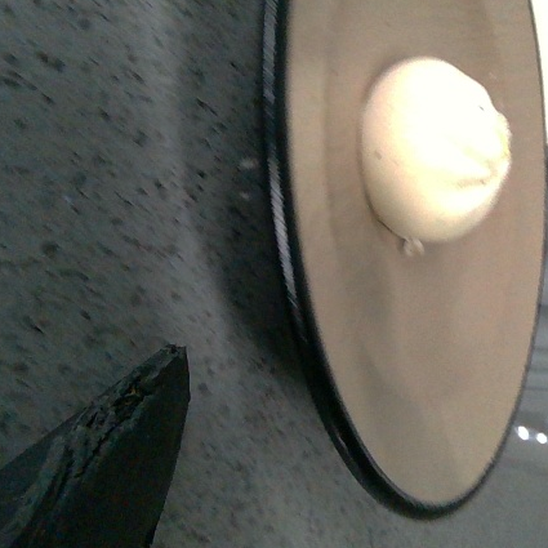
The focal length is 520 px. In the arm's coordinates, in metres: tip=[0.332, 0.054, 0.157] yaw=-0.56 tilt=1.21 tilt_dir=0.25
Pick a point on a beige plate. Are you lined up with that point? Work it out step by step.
Beige plate: at (418, 341)
Where the gripper would land if lowered straight down: (350, 361)
Offset right in the picture: about 0.084 m
Offset up in the picture: about 0.008 m
Picture right, in the arm's axes = (cos(yaw), sin(yaw)) = (cos(-0.56), sin(-0.56)) = (0.847, -0.531)
Picture up, in the arm's axes = (-sin(yaw), cos(yaw)) = (0.531, 0.847)
Move = offset right * picture right + offset up * picture up = 0.084 * (0.847, -0.531) + 0.008 * (0.531, 0.847) = (0.075, -0.038) m
Target = tip + move = (0.332, 0.054) + (0.075, -0.038) = (0.407, 0.016) m
Distance to move = sqrt(0.075^2 + (-0.038)^2) = 0.084 m
Lined up (within 0.02 m)? 0.084 >= 0.02, so no
